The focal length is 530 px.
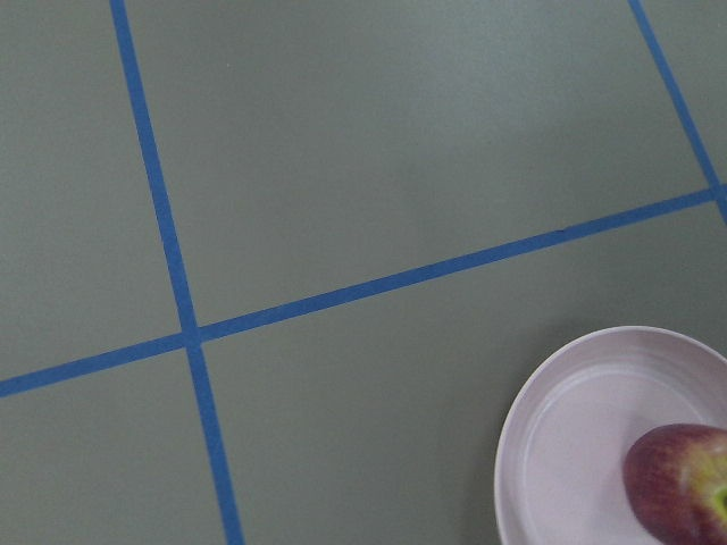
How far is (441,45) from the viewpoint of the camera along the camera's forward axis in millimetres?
409

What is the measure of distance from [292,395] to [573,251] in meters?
0.224

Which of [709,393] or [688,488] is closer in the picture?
[688,488]

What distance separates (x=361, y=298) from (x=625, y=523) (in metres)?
0.223

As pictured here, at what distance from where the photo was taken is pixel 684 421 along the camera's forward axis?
35.6 cm

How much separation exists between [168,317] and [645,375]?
32.2 cm

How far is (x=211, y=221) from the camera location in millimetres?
361

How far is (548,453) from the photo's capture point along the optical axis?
343 millimetres

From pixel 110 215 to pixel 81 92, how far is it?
0.095m

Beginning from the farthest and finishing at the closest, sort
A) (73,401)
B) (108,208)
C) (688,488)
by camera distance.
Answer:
(108,208) → (73,401) → (688,488)

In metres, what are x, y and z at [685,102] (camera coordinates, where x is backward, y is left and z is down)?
(-0.421, -0.258, -0.138)

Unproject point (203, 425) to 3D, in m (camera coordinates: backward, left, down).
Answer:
(-0.333, 0.101, 0.095)

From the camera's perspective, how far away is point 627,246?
389mm

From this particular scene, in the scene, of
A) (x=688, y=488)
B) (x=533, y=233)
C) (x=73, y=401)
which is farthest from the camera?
(x=533, y=233)

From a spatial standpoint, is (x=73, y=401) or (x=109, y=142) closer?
(x=73, y=401)

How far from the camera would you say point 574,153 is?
1.315ft

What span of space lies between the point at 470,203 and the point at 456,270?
0.170 feet

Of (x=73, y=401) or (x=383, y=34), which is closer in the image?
(x=73, y=401)

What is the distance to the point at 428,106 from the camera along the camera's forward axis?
0.397 metres

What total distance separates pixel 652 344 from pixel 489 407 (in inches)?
4.58

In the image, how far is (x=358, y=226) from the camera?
1.218 ft

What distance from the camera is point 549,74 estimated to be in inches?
16.29

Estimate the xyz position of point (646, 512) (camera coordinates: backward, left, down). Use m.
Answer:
(-0.312, -0.168, 0.141)
